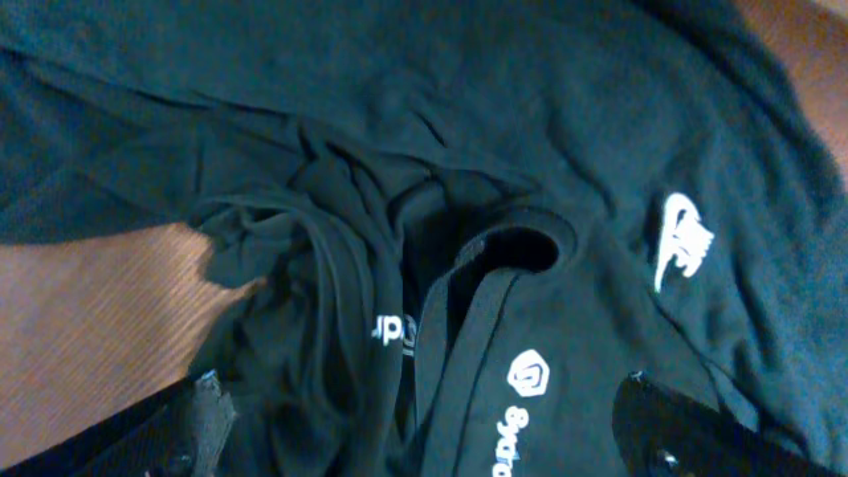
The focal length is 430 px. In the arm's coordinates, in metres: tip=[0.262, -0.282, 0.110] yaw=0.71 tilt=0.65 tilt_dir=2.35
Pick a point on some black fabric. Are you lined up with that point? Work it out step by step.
Black fabric: pixel (346, 131)
Where the gripper would land if lowered vertically: (431, 364)
Gap right in the image ≈ -0.042 m
Gap up in the image ≈ 0.110 m
Image right, in the arm's axes = (cos(yaw), sin(yaw)) = (cos(0.71), sin(0.71)) = (0.758, 0.652)
Image up, in the arm's axes = (-sin(yaw), cos(yaw)) = (-0.652, 0.758)
Move = gap right * image right + gap up * image up = -0.042 * (0.758, 0.652) + 0.110 * (-0.652, 0.758) = (-0.104, 0.056) m
New position = tip + move = (0.262, -0.282) + (-0.104, 0.056) = (0.158, -0.226) m
Distance to move = sqrt((-0.104)^2 + 0.056^2) = 0.118 m
Lined up (within 0.02 m)? 0.118 >= 0.02, so no
